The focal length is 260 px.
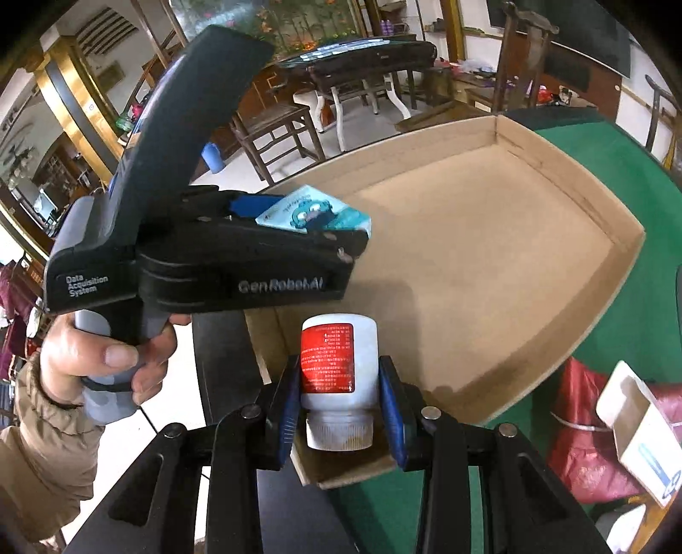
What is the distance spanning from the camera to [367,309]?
6.40 inches

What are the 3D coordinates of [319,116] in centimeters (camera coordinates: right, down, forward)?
(-14.7, -148.2, 180.6)

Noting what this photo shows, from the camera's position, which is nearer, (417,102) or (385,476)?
(385,476)

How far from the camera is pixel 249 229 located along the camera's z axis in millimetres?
105

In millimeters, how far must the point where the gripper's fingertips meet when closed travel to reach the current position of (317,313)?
49

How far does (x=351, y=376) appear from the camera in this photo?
0.320 ft

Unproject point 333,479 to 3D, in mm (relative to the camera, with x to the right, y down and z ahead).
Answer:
(-1, 77, 89)

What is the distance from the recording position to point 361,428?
91mm

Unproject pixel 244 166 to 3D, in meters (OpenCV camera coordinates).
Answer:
(-0.809, -1.119, 1.989)

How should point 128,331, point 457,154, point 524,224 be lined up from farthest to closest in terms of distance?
point 457,154
point 524,224
point 128,331

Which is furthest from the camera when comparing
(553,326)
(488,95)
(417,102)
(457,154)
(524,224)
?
(417,102)

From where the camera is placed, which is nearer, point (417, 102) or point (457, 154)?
point (457, 154)

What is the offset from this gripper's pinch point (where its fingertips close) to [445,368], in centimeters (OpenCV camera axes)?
(5.8, 0.4, 0.2)

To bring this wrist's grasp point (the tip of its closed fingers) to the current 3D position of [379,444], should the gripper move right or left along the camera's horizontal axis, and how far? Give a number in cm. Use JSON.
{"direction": "right", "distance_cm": 1.8}

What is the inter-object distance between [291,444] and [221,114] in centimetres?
11.0

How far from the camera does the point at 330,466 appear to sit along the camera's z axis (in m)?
0.100

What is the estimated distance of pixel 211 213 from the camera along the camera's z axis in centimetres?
15.1

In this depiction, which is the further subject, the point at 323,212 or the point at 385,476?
the point at 323,212

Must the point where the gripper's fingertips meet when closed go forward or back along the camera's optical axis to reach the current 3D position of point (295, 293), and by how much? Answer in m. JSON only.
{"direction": "back", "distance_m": 0.026}

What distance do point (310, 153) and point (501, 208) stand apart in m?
1.775

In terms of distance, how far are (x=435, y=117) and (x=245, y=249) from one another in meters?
1.098

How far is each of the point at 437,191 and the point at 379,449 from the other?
0.652ft

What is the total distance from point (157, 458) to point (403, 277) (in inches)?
6.34

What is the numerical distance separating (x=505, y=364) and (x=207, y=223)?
0.163 m

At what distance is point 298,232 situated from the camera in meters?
0.121

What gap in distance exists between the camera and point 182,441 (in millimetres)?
58

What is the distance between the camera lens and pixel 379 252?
0.600 ft
